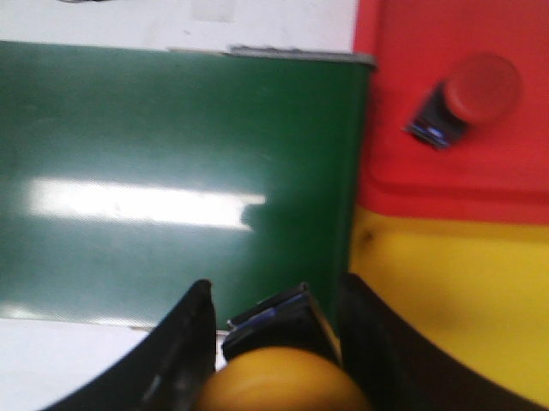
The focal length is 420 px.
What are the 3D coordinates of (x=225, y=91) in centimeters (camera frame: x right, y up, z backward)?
(-2.5, 5.5, -22.4)

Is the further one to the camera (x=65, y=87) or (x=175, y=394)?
(x=65, y=87)

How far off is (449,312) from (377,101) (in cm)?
14.9

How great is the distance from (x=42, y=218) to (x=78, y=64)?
8.3 cm

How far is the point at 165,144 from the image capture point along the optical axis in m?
0.223

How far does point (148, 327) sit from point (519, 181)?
0.248 metres

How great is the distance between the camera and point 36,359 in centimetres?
28.7

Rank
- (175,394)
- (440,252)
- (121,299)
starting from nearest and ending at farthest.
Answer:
(175,394)
(121,299)
(440,252)

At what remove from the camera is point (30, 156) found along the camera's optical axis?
0.733 feet

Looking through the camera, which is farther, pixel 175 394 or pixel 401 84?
pixel 401 84

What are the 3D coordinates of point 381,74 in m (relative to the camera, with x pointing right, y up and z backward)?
(0.075, 0.084, -0.292)

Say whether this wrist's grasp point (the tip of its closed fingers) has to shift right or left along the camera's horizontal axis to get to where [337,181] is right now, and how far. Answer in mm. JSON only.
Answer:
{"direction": "right", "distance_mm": 31}

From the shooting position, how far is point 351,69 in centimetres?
22.3

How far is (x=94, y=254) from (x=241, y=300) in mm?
80

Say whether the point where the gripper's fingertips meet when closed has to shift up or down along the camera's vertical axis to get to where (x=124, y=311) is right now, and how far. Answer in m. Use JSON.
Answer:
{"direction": "down", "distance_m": 0.028}

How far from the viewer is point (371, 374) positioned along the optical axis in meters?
0.083

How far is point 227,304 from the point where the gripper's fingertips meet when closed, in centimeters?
10.7

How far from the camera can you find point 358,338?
0.303ft

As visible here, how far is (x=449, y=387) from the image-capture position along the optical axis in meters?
0.064

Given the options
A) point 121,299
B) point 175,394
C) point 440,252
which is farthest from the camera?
point 440,252

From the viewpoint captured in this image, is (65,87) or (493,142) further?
(493,142)

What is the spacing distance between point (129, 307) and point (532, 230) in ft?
0.781

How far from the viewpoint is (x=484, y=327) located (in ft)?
0.921

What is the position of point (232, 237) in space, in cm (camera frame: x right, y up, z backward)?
(-2.1, -2.2, -22.0)

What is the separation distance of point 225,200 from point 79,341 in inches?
6.19

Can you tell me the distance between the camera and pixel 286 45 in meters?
0.295

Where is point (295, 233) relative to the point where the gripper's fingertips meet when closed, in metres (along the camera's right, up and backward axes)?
(0.009, 0.012, -0.103)
